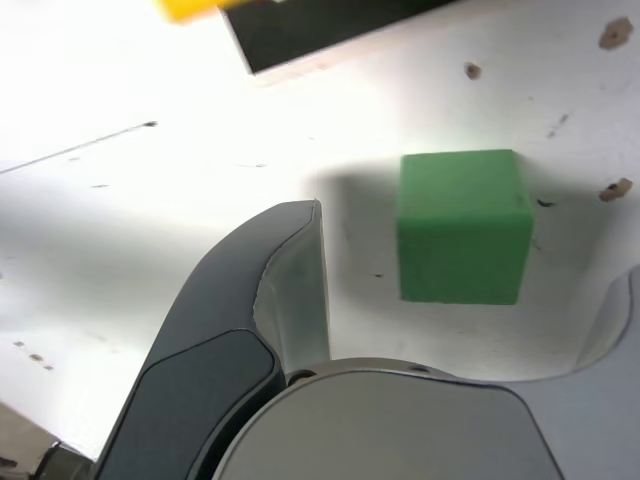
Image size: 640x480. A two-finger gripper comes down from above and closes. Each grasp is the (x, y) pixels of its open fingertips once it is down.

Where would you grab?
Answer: [[371, 212], [545, 209]]

